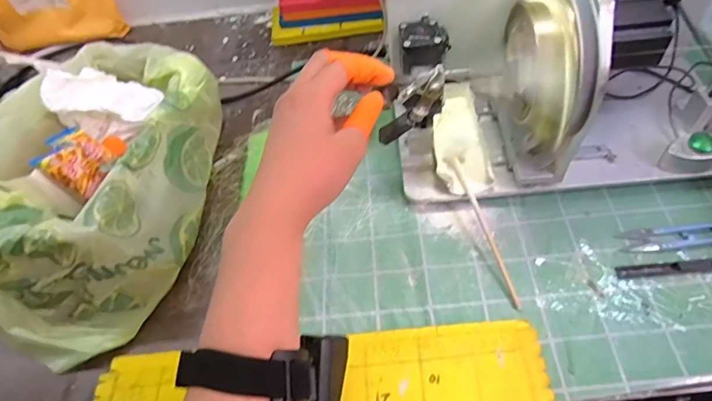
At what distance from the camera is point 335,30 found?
64.7 centimetres

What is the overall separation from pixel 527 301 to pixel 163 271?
32.8cm

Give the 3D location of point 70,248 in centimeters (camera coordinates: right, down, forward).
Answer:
(-21.9, 3.6, 37.0)

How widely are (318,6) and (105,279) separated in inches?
17.24

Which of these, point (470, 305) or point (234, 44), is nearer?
point (470, 305)

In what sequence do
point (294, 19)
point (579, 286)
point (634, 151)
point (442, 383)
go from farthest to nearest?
1. point (294, 19)
2. point (634, 151)
3. point (579, 286)
4. point (442, 383)

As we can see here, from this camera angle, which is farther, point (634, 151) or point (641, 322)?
point (634, 151)

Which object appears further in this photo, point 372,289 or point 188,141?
point 188,141

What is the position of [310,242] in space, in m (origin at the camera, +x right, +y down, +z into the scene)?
(-0.044, 0.041, 0.463)

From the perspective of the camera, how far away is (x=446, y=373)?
1.169 feet

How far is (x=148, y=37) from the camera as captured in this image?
0.70m

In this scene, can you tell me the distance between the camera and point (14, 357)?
1.464 ft

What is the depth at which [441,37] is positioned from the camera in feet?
1.49

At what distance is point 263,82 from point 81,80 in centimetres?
21.4

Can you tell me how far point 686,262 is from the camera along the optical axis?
0.40m

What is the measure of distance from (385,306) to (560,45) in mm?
258

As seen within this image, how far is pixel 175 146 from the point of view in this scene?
0.48 metres

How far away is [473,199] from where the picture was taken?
17.64 inches

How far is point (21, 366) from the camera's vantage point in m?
0.44

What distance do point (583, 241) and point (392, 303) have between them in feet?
0.62

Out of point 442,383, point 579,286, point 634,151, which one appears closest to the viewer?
point 442,383

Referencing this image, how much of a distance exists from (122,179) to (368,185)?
232 millimetres

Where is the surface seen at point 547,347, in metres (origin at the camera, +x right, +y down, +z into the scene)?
(0.160, 0.121, 0.382)
